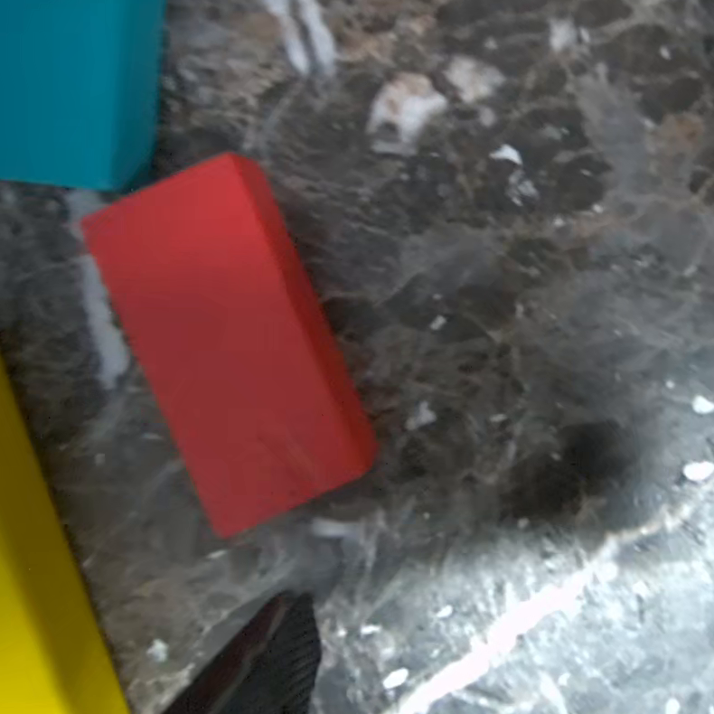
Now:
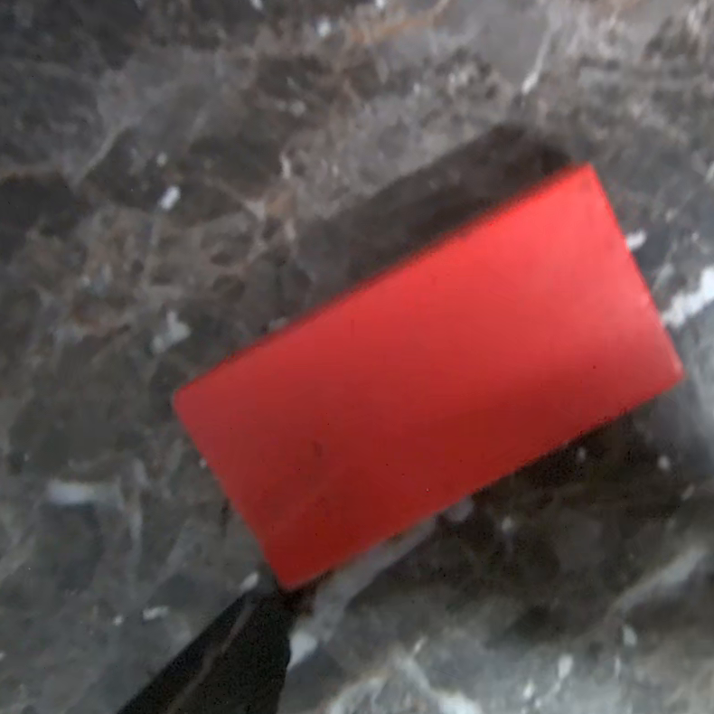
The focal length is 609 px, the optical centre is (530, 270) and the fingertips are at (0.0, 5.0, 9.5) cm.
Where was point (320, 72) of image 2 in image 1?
[551, 250]
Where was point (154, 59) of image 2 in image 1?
[443, 230]
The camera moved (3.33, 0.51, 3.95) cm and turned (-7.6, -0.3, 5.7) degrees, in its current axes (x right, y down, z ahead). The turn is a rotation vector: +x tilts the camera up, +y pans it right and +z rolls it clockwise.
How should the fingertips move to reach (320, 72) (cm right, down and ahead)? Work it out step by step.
Match in image 1: (551, 250)
Lens distortion: small
Without the rotation = (551, 250) rotated by (7.6, 0.3, -5.7) degrees = (548, 166)
Disparity in x = 548 - 320 = 228 px
Pixels from centre = 548 - 530 = 18 px
Depth = (focal length * move right - pixels from centre * move ahead) / disparity = (609 * 3.33 - 18 * 3.95) / 228 = (2027.97 - 71.1) / 228 = 1956.87 / 228 = 8.6 cm
Right of the camera ≈ -3.0 cm
Down from the camera ≈ -2.6 cm
Offset = (right, down, depth) - fingertips = (-3.0, -2.6, 8.6) - (0.0, 5.0, 9.5) = (-3.0, -7.6, -0.9) cm
Between the fingers? no
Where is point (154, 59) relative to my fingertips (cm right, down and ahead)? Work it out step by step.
Match in image 1: (443, 230)
Lens distortion: small
Without the rotation = (443, 230) rotated by (7.6, 0.3, -5.7) degrees = (437, 157)
Disparity in x = 437 - 154 = 283 px
Pixels from centre = 437 - 530 = -93 px
Depth = (focal length * move right - pixels from centre * move ahead) / disparity = (609 * 3.33 - (-93) * 3.95) / 283 = (2027.97 - (-367.35)) / 283 = 2395.32 / 283 = 8.5 cm
Right of the camera = (x - centre x) * depth / focal length = (154 - 530) * 8.5 / 609 = -5.2 cm
Down from the camera = (y - centre y) * depth / focal length = (59 - 270) * 8.5 / 609 = -2.9 cm
Offset = (right, down, depth) - fingertips = (-5.2, -2.9, 8.5) - (0.0, 5.0, 9.5) = (-5.2, -7.9, -1.0) cm
Between the fingers? no
